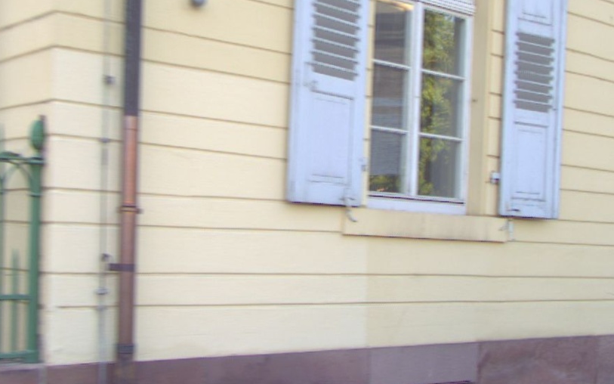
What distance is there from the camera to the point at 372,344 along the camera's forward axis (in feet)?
16.1

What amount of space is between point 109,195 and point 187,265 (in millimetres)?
596

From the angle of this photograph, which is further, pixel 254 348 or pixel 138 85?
pixel 254 348

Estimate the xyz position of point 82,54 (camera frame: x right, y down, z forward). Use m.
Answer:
(-1.19, -0.70, 3.88)

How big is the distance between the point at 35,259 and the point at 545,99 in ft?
13.1

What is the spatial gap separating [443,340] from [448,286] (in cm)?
38

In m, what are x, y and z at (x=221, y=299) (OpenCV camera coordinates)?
(-0.51, 0.61, 4.31)

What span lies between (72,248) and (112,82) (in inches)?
34.7

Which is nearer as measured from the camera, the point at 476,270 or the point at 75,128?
the point at 75,128

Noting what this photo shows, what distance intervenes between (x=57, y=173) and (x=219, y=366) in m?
1.39

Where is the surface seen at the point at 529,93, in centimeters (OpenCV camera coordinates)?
(163, -69, 583)

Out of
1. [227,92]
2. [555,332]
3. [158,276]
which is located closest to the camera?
[158,276]

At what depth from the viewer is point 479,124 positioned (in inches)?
223

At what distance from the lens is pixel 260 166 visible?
4473mm

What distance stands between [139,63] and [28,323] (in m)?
1.45

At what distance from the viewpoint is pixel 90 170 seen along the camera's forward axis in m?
3.85

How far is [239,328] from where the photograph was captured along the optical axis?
14.2ft

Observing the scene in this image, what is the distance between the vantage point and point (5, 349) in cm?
366

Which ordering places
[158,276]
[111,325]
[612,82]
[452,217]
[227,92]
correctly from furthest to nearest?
[612,82] → [452,217] → [227,92] → [158,276] → [111,325]

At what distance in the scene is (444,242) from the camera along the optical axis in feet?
17.7

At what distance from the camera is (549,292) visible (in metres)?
6.08

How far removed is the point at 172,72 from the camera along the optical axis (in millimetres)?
4159
